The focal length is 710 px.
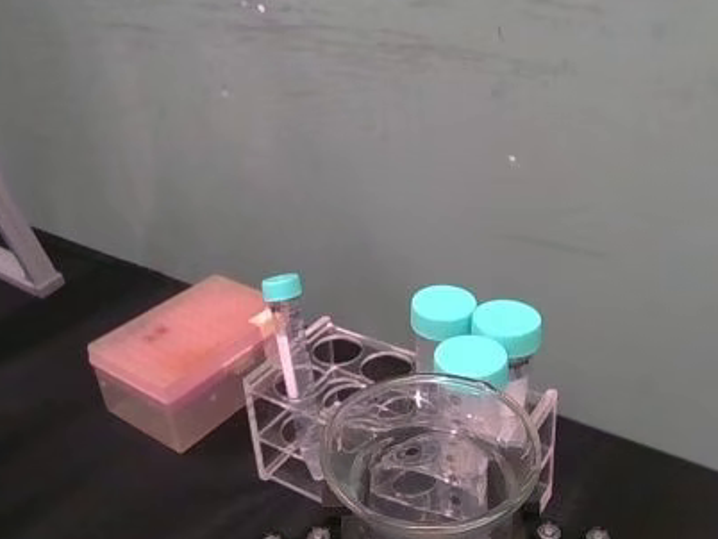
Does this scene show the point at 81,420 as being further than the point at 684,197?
No

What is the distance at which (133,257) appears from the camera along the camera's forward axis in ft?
3.985

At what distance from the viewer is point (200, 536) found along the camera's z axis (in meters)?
0.404

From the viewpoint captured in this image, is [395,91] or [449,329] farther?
[395,91]

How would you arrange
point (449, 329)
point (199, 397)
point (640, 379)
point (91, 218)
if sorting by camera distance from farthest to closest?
1. point (91, 218)
2. point (640, 379)
3. point (199, 397)
4. point (449, 329)

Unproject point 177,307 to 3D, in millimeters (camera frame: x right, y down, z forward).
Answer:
(-130, 27, 513)

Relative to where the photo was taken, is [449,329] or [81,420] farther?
[81,420]

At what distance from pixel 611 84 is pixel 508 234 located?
0.198m

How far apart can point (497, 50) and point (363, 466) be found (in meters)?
0.593

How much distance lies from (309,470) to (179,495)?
3.10 inches

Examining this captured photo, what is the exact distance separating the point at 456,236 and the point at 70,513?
0.499m

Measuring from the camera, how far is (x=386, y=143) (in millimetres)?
794

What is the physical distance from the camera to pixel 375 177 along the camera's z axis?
2.711 ft

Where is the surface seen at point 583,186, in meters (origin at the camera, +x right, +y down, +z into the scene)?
(0.220, -0.082, 0.680)

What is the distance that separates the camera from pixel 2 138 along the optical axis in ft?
4.282

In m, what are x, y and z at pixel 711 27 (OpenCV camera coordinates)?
(0.288, -0.198, 0.553)

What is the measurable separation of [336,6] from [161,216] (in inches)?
19.92

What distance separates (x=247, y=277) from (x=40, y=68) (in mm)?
496

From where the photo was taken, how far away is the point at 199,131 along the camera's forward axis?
0.974 metres

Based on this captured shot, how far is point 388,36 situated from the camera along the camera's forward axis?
2.403 ft

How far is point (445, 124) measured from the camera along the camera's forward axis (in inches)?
29.07

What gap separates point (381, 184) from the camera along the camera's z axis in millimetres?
826

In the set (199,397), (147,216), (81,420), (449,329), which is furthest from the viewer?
(147,216)
